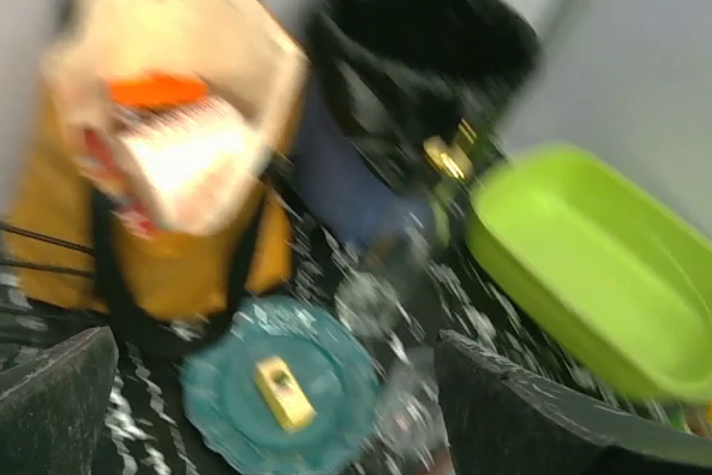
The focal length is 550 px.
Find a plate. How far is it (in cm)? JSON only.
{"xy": [329, 365], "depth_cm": 61.9}
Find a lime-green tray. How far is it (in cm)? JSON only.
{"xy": [622, 282], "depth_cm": 78.9}
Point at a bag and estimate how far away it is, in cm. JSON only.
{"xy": [160, 277], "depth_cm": 45.0}
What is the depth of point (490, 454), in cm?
10.9
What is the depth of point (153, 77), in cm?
60.1
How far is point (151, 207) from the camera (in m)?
0.517
